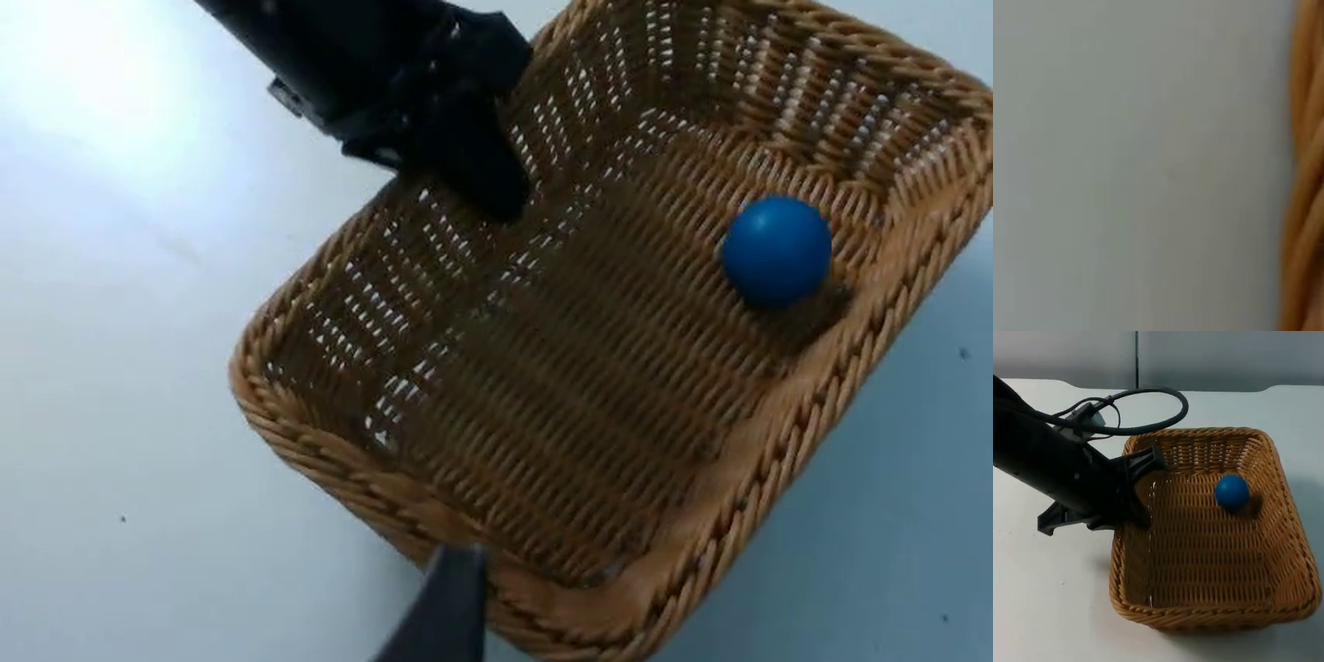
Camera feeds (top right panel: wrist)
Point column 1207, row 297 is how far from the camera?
14.0 cm
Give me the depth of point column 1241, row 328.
14.3 cm
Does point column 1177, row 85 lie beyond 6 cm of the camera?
yep
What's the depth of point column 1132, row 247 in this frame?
13.3 cm
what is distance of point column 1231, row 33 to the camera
14.0 cm
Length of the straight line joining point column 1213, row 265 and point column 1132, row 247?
1.3 cm
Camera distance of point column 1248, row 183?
14.2 cm
